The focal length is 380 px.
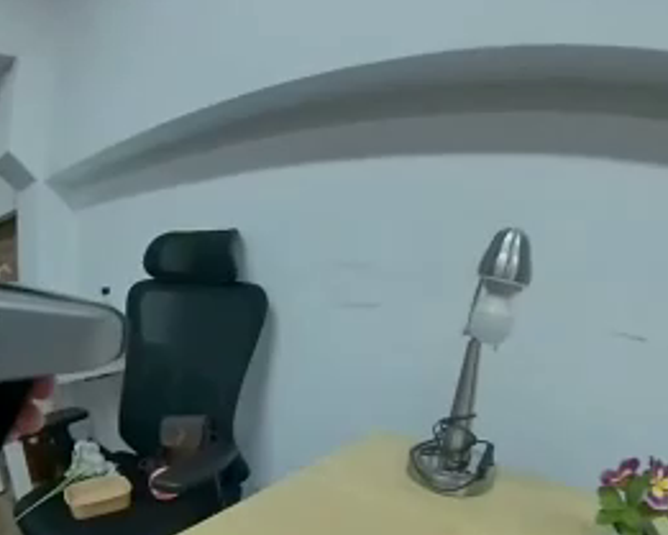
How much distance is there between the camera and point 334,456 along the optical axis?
60.6cm

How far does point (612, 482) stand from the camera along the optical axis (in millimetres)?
347

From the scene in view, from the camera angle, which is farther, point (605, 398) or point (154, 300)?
point (154, 300)

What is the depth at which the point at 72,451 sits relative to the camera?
933 millimetres

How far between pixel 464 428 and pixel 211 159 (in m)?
1.105

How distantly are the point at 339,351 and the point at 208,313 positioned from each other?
41.0 cm

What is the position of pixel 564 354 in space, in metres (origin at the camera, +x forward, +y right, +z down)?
(0.700, 0.469, 0.155)

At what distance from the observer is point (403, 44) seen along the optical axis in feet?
2.510

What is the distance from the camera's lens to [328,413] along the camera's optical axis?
1.002m

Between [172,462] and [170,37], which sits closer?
[172,462]

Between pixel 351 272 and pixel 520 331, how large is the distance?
0.426m

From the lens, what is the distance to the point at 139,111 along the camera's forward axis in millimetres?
1241

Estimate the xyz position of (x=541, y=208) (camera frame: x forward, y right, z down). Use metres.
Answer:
(0.748, 0.414, -0.135)

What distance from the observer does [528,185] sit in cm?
76.4

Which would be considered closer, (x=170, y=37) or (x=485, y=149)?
(x=485, y=149)

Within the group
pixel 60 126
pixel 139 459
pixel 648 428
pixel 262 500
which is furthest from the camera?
pixel 60 126

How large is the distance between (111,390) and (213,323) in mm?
615

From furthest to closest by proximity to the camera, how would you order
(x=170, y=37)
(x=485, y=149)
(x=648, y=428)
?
(x=170, y=37) > (x=485, y=149) > (x=648, y=428)

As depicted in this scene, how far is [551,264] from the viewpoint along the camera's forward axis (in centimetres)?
73.0

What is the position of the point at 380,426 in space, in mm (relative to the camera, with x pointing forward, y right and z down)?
(913, 119, 398)

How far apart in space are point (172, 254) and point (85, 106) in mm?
881

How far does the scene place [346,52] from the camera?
83.1 centimetres

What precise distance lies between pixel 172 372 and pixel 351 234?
26.26 inches
